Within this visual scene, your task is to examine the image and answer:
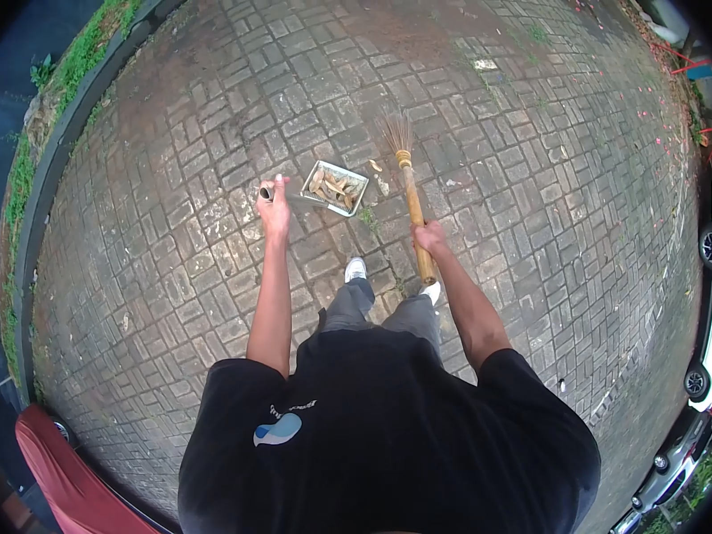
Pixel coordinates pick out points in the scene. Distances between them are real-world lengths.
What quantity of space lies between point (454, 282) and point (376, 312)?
96.4cm

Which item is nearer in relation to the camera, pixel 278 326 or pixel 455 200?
pixel 278 326

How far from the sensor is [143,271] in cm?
138.9

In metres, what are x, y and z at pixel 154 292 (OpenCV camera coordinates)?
(-1.271, 0.152, 1.386)

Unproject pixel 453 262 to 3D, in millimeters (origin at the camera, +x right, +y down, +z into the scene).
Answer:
(194, -10, 518)

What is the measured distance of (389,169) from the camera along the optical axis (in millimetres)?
1345

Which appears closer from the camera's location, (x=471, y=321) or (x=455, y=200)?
(x=471, y=321)

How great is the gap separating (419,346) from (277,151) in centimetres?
127.6

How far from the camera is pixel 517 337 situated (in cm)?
149.8

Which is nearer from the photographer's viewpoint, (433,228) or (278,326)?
(278,326)

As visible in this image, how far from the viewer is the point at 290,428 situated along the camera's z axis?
0.730 ft

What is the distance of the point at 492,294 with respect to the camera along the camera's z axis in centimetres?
143.7

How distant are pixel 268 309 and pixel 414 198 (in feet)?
1.66

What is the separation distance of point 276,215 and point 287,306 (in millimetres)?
165

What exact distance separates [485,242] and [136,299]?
7.373 feet

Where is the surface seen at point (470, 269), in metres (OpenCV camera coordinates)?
(0.625, 0.010, 1.411)

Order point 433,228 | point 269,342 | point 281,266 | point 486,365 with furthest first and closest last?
1. point 433,228
2. point 281,266
3. point 269,342
4. point 486,365

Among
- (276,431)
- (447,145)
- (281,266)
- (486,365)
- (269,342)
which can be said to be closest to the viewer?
(276,431)

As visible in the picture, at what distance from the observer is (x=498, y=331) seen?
1.243 feet

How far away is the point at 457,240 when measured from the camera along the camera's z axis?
54.58 inches

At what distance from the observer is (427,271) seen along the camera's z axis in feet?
1.84

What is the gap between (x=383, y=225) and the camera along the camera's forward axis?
1384mm

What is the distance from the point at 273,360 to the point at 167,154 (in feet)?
5.43
